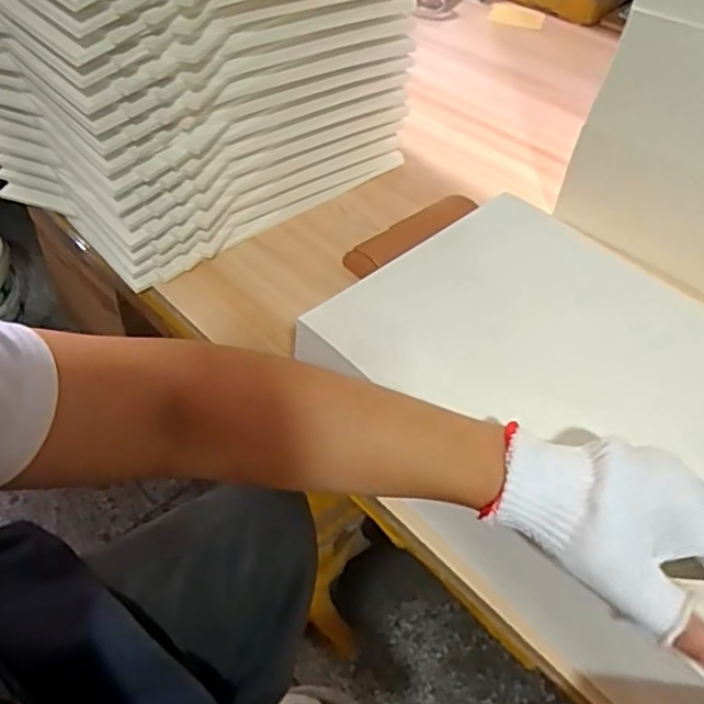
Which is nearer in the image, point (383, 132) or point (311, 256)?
point (311, 256)

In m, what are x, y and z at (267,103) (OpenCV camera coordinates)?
(-0.082, -0.239, 0.582)

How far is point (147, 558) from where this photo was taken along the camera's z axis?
0.585 metres

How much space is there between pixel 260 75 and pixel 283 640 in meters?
0.535

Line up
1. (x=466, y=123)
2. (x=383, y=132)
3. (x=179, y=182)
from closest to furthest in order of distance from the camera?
(x=179, y=182), (x=383, y=132), (x=466, y=123)

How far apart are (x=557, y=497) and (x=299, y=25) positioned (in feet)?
1.481

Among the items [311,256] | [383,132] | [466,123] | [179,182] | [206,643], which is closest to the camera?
[179,182]

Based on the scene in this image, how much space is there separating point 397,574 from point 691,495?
1.040 metres

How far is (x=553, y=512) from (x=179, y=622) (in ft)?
1.269

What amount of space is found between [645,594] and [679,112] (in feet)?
1.540

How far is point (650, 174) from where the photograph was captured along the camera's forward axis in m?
0.654

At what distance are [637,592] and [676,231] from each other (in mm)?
456

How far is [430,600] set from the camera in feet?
4.302

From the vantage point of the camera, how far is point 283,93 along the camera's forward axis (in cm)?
58.8

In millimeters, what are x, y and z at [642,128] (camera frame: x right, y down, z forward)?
(289, -226, 627)

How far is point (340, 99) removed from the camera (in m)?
0.649

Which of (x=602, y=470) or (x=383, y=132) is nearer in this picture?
(x=602, y=470)

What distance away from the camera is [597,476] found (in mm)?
344

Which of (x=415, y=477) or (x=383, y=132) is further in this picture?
(x=383, y=132)

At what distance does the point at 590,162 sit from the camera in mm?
678

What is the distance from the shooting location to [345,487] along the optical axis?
0.376 meters

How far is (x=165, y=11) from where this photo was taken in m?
0.431

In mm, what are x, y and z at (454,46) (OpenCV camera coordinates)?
(176, -529, 1052)
